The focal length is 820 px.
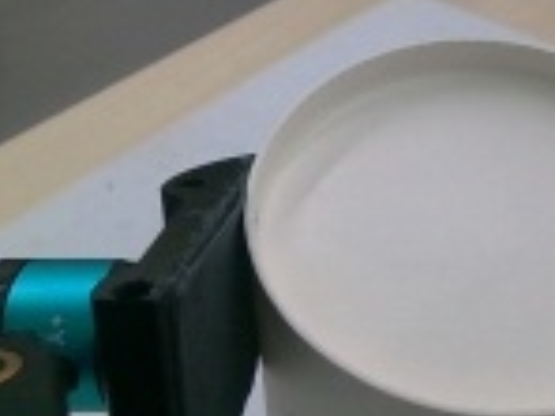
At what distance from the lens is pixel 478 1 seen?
57.1 centimetres

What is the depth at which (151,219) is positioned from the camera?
382 mm

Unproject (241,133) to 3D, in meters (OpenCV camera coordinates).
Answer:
(-0.017, -0.039, 0.433)

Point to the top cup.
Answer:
(493,324)

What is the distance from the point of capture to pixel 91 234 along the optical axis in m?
0.377

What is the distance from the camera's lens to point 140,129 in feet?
1.491

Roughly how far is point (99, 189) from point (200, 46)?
16.7 cm

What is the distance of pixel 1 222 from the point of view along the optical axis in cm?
39.4

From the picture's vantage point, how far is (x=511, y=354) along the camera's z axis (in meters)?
0.080

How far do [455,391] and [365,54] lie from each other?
0.431 meters

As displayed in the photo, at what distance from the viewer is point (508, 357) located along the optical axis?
0.260ft

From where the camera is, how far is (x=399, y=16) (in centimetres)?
53.0

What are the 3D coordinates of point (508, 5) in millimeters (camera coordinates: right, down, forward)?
(165, -145, 564)

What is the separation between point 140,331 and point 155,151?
34.9 centimetres
